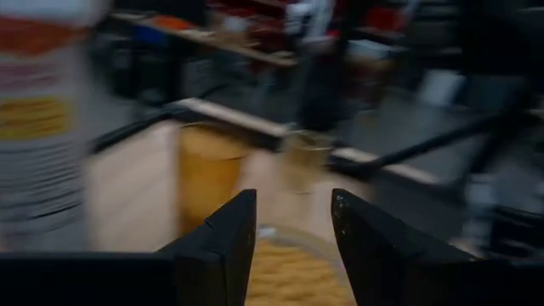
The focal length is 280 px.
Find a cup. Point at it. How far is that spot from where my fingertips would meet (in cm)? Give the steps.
Where the fingertips would meet: pixel (299, 203), depth ≈ 11.0 cm
Cup: pixel (218, 174), depth ≈ 28.7 cm
Ahead = object depth - fingertip depth = 28.7 - 11.0 = 17.7 cm
Right of the fingertips ≈ -6.8 cm
Down from the fingertips ≈ 0.1 cm
Total distance = √(ahead² + right² + down²) = √(17.7² + (-6.8)² + 0.1²) = 19.0 cm
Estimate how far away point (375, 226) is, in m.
0.073
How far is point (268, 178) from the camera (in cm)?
56.4
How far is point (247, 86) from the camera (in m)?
3.651
